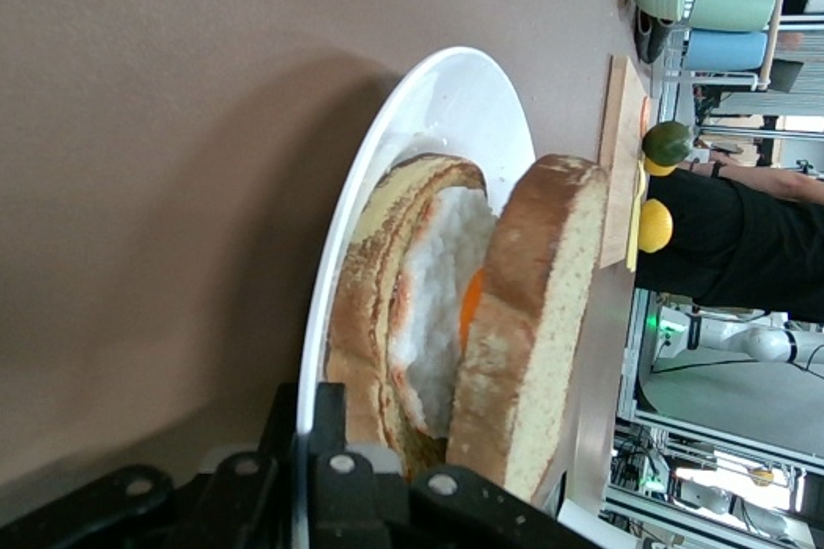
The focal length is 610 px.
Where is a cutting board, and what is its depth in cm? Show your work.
Location: (627, 102)
Endpoints: (608, 265), (630, 60)
Apparent size = sqrt((630 - 608)^2 + (265 - 60)^2) = 206 px
Actual size ≈ 24.8 cm
Depth = focal length * actual size / apparent size = 610 * 24.8 / 206 = 73.4 cm
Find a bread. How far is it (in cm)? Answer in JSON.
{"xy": [507, 424], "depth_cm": 15.9}
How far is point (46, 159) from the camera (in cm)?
11.0
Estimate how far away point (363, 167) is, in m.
0.146
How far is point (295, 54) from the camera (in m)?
0.170
